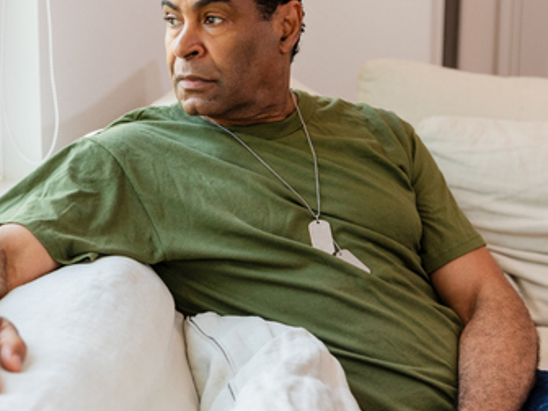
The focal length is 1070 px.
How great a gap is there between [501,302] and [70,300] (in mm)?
670

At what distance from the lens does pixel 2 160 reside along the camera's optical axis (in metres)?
1.96

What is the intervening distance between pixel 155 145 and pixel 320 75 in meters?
1.55

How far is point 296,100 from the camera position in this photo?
63.5 inches

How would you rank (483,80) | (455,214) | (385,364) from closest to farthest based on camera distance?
(385,364) < (455,214) < (483,80)

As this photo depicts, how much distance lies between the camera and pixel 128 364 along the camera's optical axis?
1.00 metres

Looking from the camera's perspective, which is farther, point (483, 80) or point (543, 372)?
point (483, 80)

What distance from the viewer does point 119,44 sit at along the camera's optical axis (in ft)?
7.51

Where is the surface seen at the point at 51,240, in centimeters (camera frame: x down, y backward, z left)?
(4, -126, 26)

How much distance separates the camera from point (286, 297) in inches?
54.7

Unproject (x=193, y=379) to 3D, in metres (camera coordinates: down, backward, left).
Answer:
(0.20, -1.22, 0.09)

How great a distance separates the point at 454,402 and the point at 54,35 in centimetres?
98

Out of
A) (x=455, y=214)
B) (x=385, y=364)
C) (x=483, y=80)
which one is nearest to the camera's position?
(x=385, y=364)

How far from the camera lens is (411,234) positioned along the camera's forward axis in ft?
5.06

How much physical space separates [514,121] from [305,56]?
1074 millimetres

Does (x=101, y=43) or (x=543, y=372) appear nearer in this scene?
(x=543, y=372)

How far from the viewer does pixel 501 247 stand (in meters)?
1.86

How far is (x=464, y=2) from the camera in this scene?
159 inches

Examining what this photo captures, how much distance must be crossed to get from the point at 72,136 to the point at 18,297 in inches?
36.7

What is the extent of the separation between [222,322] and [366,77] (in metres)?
0.90

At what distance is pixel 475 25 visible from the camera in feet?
13.4

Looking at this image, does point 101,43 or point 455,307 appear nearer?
point 455,307

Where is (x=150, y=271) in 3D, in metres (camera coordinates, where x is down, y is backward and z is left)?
(0.08, -1.32, 0.15)
